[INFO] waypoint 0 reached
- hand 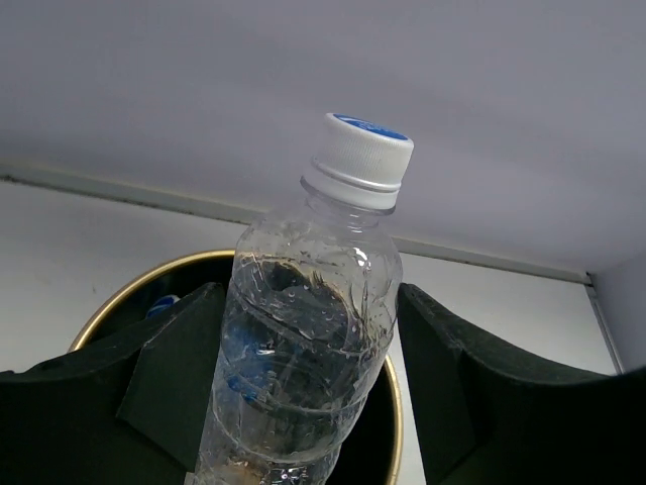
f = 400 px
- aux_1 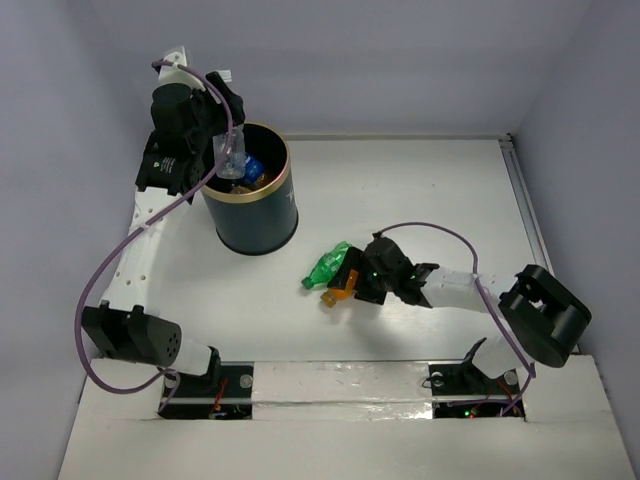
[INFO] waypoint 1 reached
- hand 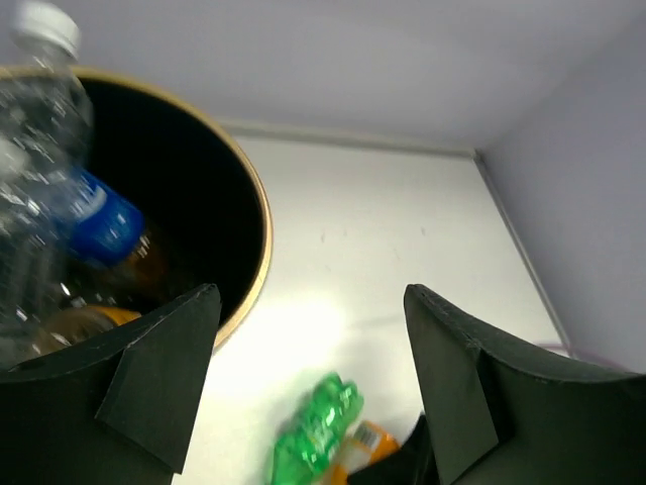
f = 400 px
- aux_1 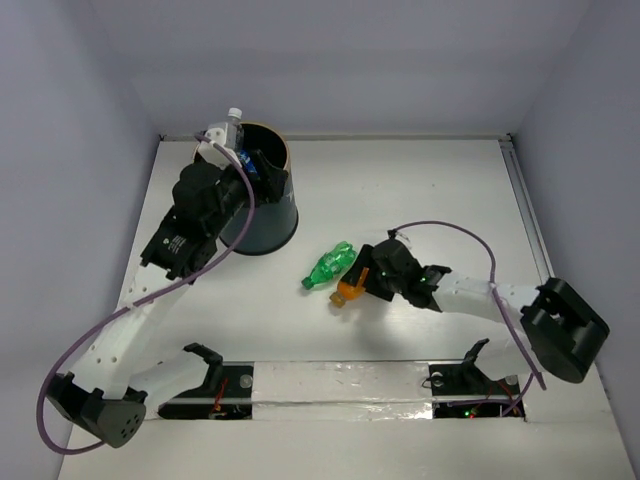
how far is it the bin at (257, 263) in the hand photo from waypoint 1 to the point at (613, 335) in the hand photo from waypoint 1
I'd say 76.0cm.
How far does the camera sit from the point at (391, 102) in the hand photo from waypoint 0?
Roughly 47.7cm from the viewpoint.
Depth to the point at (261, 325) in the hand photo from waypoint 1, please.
Close to 51.7cm.
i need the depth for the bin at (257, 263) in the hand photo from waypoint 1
Its depth is about 25.9cm.
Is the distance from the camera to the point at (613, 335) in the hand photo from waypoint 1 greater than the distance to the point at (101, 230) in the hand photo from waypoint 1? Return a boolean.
True
